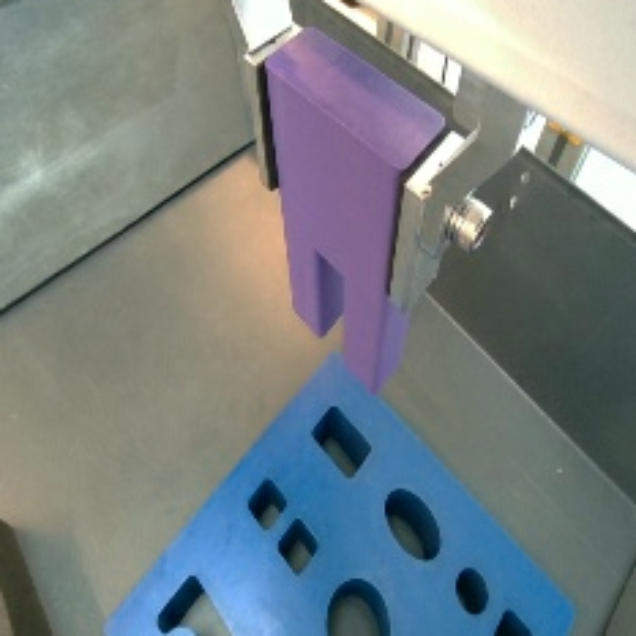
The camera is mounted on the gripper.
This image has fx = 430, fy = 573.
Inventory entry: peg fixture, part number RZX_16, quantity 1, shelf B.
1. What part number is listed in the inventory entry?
The part number listed is RZX_16.
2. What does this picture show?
A gripper holds a purple two-pronged block above a blue board with holes of various shapes, inside a grey bin.
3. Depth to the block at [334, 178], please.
It's about 5.1 inches away.
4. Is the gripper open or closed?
It is closed around an object, with its jaws held apart by that object's width.
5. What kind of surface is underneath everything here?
It is a smooth, plain grey surface with grey walls around it, like the bottom of a bin.
